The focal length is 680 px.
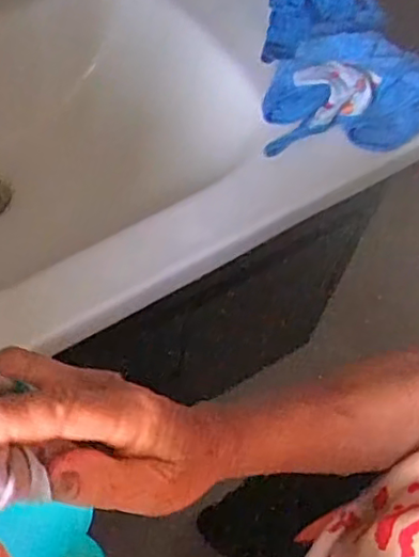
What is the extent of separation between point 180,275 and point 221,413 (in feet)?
0.833

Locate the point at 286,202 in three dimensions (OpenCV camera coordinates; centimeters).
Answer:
(6.6, -6.5, 61.7)

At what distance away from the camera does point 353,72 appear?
24.50 inches

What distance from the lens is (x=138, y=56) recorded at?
28.60 inches

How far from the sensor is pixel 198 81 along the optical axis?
0.725m

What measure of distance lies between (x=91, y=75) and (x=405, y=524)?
58.1 centimetres

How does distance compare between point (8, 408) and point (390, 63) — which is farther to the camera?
point (390, 63)

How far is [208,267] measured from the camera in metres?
0.583

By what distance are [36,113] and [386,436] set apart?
54.9cm

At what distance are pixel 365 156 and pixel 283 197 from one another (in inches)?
3.35

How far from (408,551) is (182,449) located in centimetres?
11.6

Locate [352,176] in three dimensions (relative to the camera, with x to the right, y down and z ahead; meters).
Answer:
(0.125, -0.089, 0.632)

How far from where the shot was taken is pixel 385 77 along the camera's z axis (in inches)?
24.84

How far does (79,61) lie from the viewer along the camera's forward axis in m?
0.731

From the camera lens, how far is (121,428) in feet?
0.859

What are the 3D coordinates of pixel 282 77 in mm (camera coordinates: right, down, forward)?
(62, -177, 631)

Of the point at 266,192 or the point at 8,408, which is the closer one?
the point at 8,408

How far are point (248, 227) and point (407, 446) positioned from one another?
0.266m

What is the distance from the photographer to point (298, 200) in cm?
61.3

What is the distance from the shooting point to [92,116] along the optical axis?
0.769 metres
